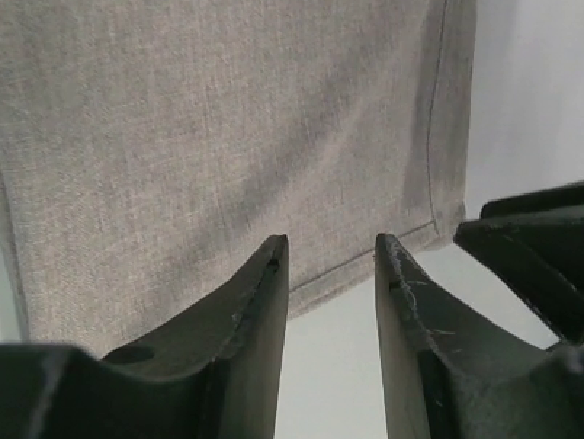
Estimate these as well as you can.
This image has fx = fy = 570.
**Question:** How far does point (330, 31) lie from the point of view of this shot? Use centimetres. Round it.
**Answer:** 25 cm

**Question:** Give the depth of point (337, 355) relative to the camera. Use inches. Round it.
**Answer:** 13 in

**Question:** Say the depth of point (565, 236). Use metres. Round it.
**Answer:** 0.25 m

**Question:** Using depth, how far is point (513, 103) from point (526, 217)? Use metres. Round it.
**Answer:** 0.13 m

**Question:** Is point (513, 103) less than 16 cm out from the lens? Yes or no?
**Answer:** No

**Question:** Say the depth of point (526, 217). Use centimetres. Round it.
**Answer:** 26 cm

